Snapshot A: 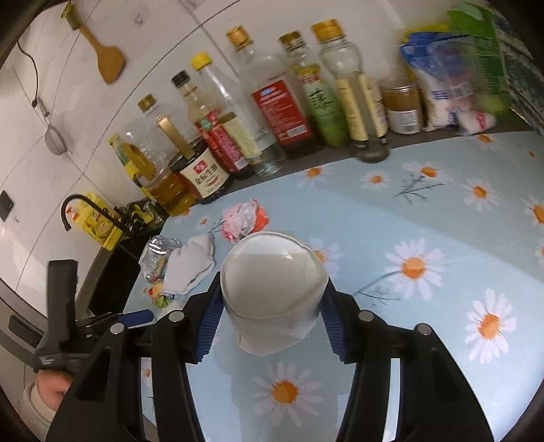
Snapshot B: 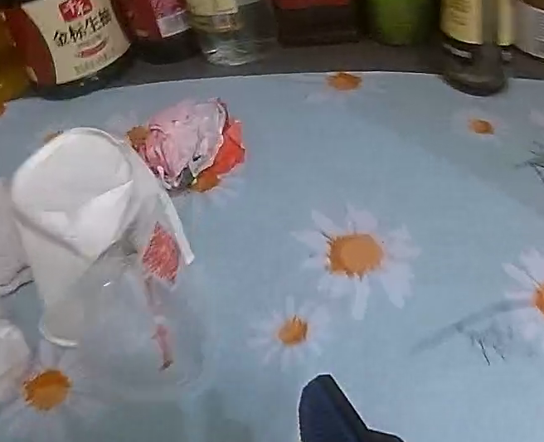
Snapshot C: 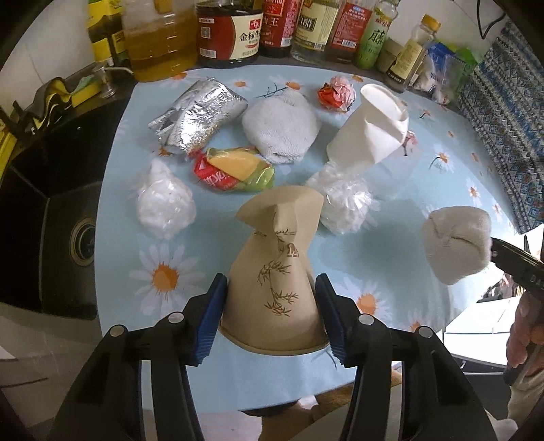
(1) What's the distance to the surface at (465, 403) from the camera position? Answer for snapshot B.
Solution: The surface at (465, 403) lies at roughly 193 mm from the camera.
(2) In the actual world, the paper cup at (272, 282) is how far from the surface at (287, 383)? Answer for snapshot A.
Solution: The real-world distance between the paper cup at (272, 282) and the surface at (287, 383) is approximately 116 mm.
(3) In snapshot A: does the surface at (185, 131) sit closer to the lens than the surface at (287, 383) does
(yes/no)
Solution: no
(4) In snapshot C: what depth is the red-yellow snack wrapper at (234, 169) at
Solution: Along the camera's viewing axis, the red-yellow snack wrapper at (234, 169) is 169 mm out.
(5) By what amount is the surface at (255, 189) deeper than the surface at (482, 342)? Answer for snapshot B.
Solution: The depth gap between the surface at (482, 342) and the farther surface at (255, 189) is 82 mm.
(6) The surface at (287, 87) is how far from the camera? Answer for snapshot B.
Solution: The surface at (287, 87) lies at roughly 364 mm from the camera.
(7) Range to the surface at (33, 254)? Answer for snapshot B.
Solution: Relative to the camera, the surface at (33, 254) sits at a depth of 189 mm.
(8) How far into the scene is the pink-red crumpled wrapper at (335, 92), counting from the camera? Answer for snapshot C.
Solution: The pink-red crumpled wrapper at (335, 92) has a depth from the camera of 213 mm.
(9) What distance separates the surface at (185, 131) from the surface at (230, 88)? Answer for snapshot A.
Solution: The vector from the surface at (185, 131) to the surface at (230, 88) has a length of 163 mm.
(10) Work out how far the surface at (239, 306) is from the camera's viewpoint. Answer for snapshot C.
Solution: Along the camera's viewing axis, the surface at (239, 306) is 99 mm out.
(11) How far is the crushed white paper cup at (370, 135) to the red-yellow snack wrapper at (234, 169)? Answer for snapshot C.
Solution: From the crushed white paper cup at (370, 135) to the red-yellow snack wrapper at (234, 169) it is 119 mm.
